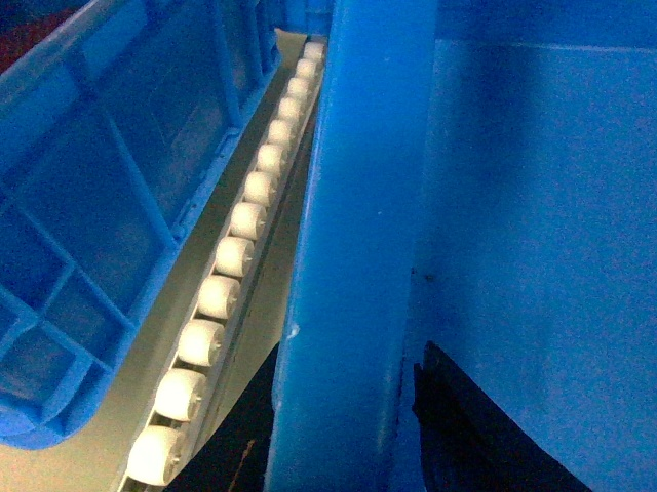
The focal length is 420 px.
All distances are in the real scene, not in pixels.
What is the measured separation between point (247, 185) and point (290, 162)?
0.050m

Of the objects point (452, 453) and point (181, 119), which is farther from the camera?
point (181, 119)

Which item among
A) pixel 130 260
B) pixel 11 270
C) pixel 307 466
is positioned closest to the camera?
pixel 307 466

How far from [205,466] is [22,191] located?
6.54 inches

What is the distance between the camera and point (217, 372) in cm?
28.4

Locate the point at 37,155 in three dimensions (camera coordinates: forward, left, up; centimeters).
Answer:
(17.5, 12.8, 4.2)

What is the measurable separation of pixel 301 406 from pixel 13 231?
0.565ft

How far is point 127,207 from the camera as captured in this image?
0.808 feet

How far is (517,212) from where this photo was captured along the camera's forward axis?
0.223 metres

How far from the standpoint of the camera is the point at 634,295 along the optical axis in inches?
8.41

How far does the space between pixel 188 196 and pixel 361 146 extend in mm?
277

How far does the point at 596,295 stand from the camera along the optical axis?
0.211 metres

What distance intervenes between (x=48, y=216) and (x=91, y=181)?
0.104ft

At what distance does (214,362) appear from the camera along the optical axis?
0.282m

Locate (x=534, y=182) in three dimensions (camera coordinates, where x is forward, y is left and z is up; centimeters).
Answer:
(22.7, -10.8, 3.9)

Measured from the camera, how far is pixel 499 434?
0.069 m

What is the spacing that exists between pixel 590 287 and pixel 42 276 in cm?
26.9

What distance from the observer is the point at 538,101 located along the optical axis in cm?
23.9

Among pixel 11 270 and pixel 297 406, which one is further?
pixel 11 270

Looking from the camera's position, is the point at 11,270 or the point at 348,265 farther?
the point at 11,270

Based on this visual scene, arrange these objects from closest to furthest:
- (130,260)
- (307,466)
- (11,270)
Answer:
(307,466) < (11,270) < (130,260)

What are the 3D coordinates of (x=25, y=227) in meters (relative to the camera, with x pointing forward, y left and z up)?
(0.175, 0.133, 0.012)

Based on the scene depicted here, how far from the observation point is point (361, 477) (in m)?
0.062
